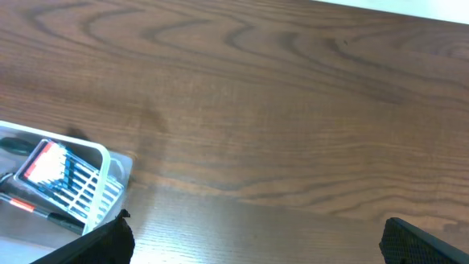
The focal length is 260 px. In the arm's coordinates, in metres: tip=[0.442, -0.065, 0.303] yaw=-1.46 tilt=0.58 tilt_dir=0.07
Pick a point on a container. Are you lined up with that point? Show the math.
Container: pixel (103, 164)
Where the gripper would land: (249, 197)
Error right in the image ≈ -0.177 m
Error up in the image ≈ 0.042 m
Image right, in the arm's axes = (cos(yaw), sin(yaw)) = (cos(-1.46), sin(-1.46)) = (0.111, -0.994)
Image up, in the arm's axes = (-sin(yaw), cos(yaw)) = (0.994, 0.111)
Move = error right × image right + error up × image up = -0.177 × (0.111, -0.994) + 0.042 × (0.994, 0.111) = (0.022, 0.181) m
New position = tip + move = (0.442, -0.065) + (0.022, 0.181) = (0.464, 0.116) m
Distance to move = √(0.022² + 0.181²) = 0.182 m
Lined up (within 0.02 m)? 0.182 ≥ 0.02, so no
